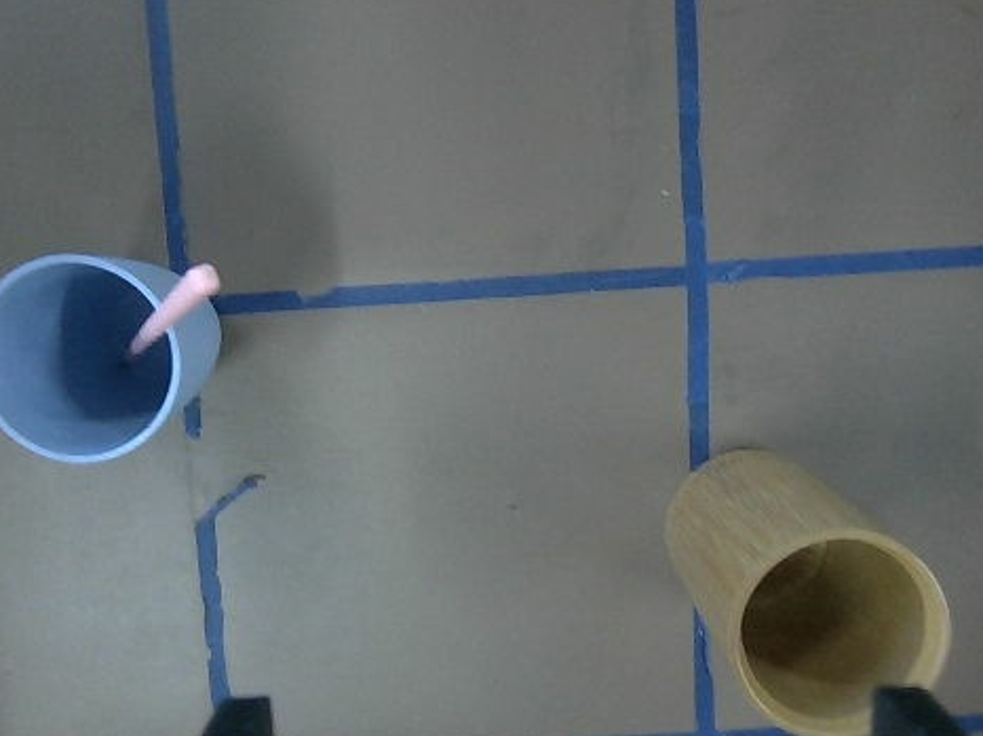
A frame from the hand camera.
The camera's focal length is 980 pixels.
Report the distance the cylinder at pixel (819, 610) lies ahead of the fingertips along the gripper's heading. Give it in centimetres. 28.0 cm
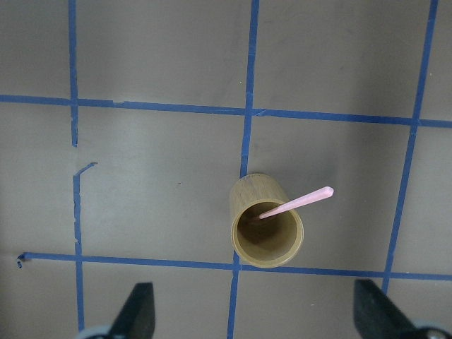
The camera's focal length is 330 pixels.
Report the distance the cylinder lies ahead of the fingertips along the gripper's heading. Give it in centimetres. 25.9 cm
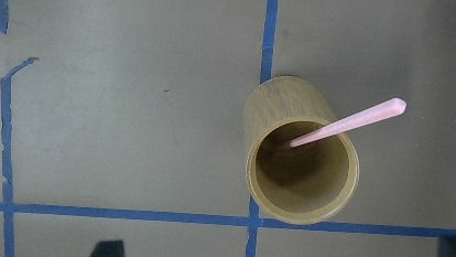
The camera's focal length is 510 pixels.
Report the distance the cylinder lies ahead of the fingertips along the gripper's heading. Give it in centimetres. 26.2 cm
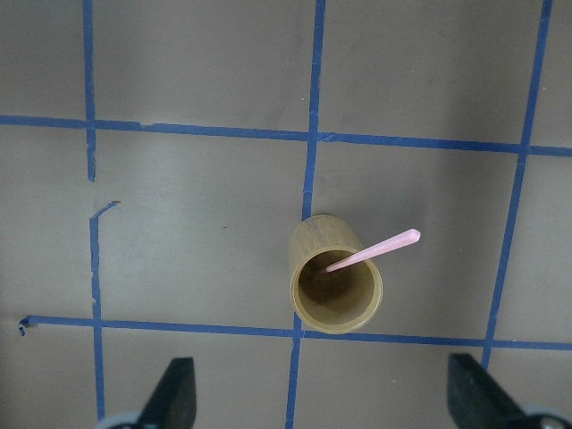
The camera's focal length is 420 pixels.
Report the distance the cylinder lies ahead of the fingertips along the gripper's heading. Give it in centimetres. 26.0 cm
